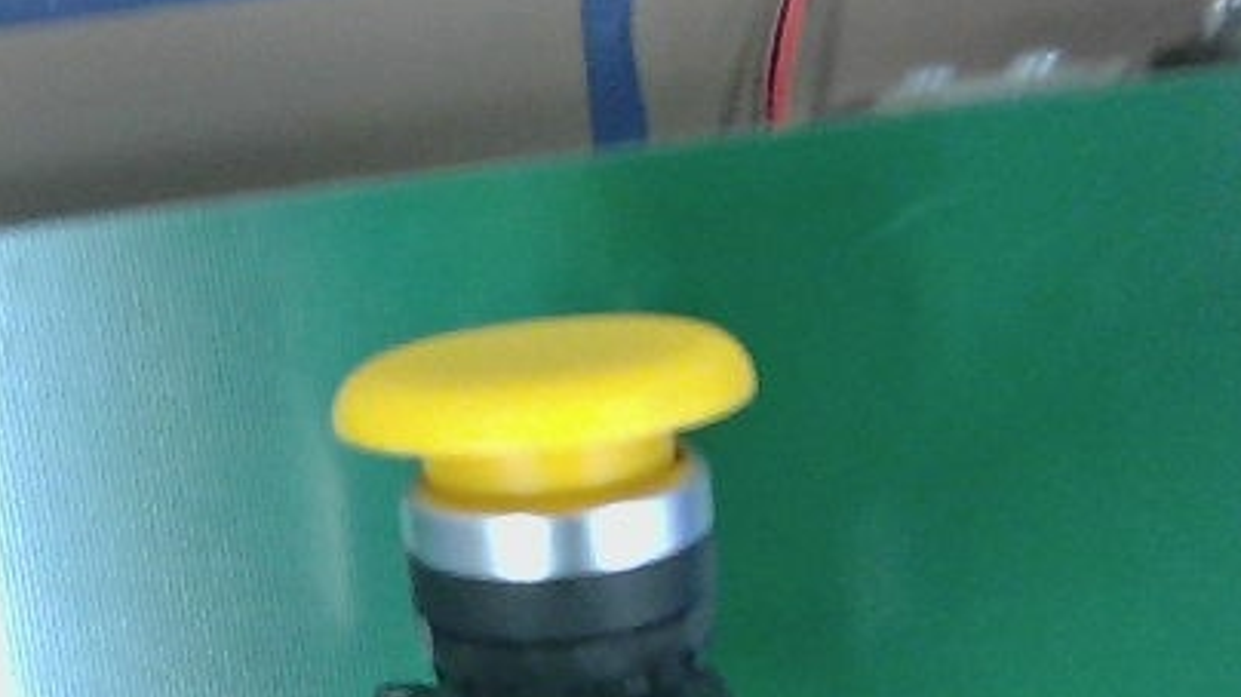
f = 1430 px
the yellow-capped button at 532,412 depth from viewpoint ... 0.131 m
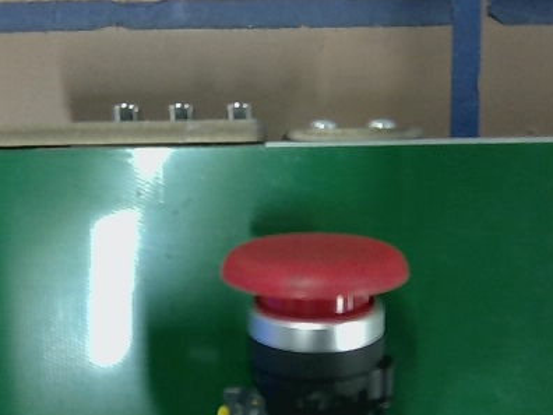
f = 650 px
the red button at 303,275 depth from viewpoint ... 0.135 m
